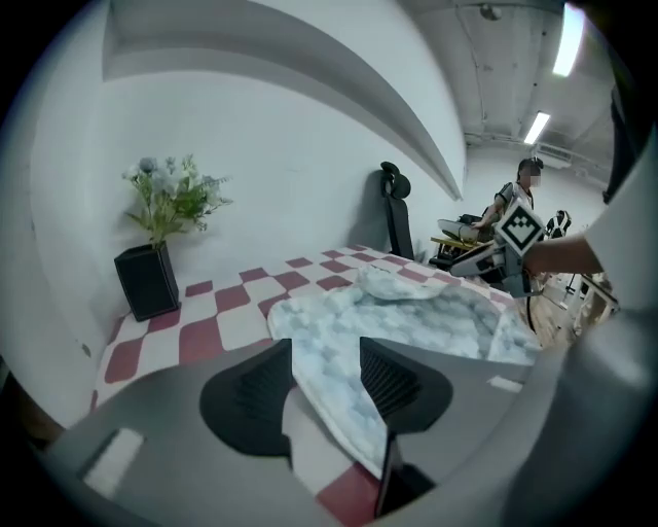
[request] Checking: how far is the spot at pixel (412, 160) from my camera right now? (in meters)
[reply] Roughly 0.992 m from the viewpoint.
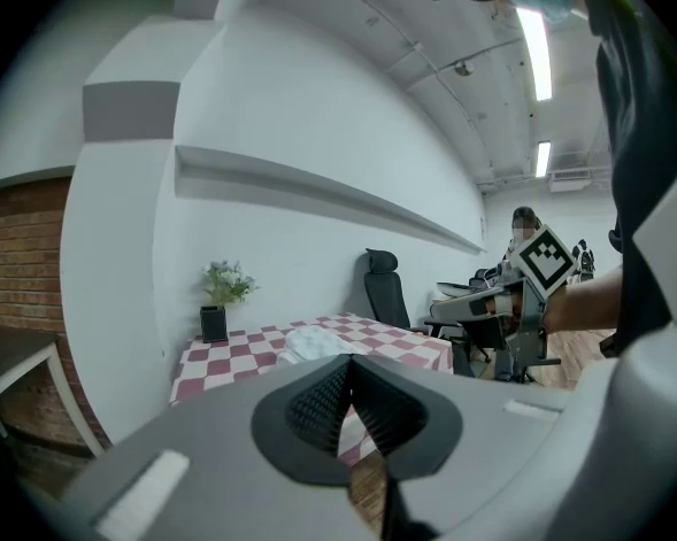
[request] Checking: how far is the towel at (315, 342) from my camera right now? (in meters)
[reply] Roughly 0.417 m from the viewpoint.
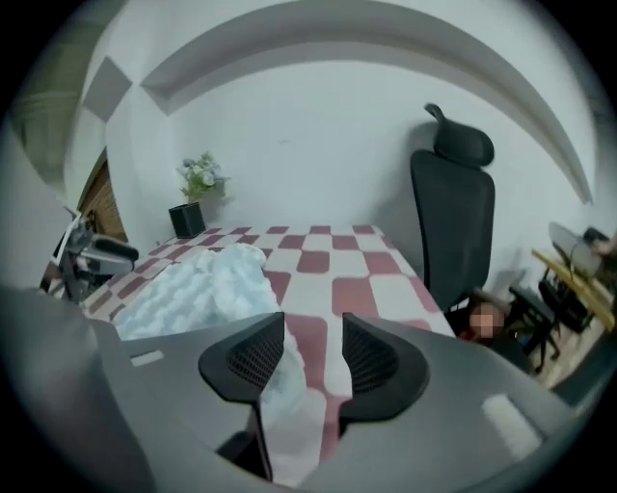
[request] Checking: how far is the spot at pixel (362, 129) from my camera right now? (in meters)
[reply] Roughly 0.386 m from the viewpoint.
